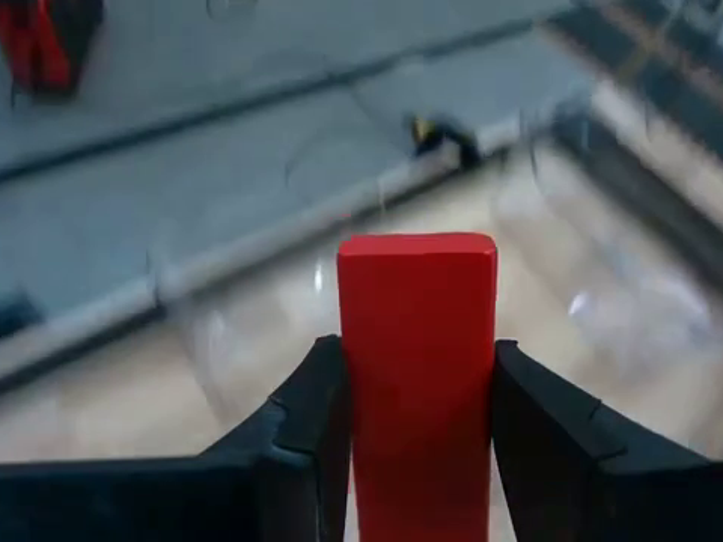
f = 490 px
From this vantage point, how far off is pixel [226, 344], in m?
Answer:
0.389
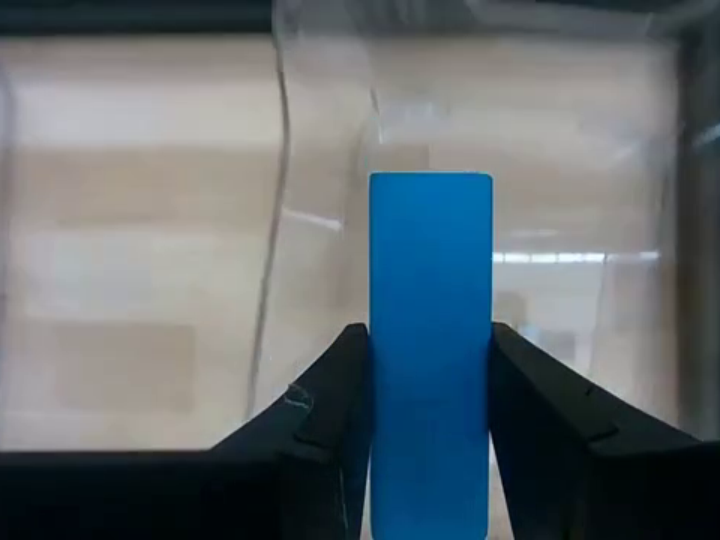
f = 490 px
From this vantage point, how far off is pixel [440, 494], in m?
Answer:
0.090
